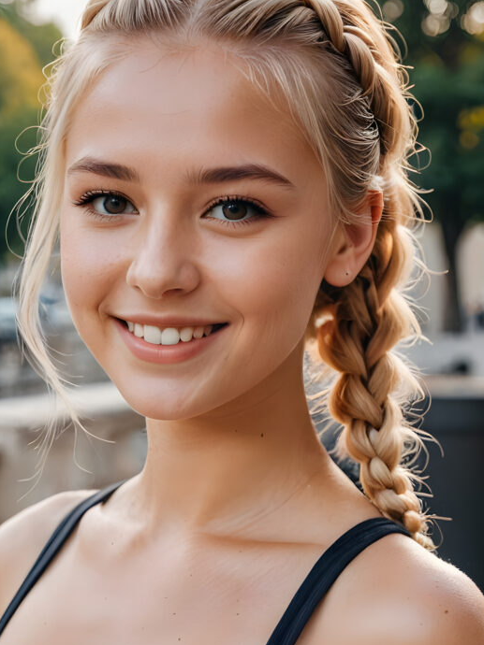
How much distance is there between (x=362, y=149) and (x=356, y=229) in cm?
12

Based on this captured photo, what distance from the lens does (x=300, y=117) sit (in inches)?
57.1

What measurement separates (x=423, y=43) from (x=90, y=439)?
2827 cm

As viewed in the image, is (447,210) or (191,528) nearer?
(191,528)

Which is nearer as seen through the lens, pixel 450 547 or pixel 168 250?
pixel 168 250

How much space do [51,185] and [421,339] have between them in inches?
25.5

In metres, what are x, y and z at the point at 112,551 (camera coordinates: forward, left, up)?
(1.70, 0.20, -0.35)

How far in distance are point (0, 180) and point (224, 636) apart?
127 ft

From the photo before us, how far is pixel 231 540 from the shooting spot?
1571 mm

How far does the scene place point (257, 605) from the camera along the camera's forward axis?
1440 millimetres

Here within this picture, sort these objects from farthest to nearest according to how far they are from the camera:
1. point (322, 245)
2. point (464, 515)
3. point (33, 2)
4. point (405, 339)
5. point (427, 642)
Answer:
point (33, 2) > point (464, 515) > point (405, 339) > point (322, 245) > point (427, 642)

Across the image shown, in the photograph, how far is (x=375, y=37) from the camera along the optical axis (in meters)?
1.63

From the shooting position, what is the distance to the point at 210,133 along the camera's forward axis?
1.42 metres

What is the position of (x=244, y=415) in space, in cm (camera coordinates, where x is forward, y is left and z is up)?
(159, 0, -13)

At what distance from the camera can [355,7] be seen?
1603 millimetres

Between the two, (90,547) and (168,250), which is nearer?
(168,250)

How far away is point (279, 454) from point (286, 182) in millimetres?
401

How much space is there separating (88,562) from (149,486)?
0.15 metres

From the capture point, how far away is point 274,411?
160 centimetres

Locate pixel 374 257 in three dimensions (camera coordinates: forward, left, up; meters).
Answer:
(1.72, -0.20, 0.10)

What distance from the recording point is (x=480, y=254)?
180 feet

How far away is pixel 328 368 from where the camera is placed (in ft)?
6.08

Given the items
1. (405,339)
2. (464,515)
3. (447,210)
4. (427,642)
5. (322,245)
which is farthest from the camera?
(447,210)
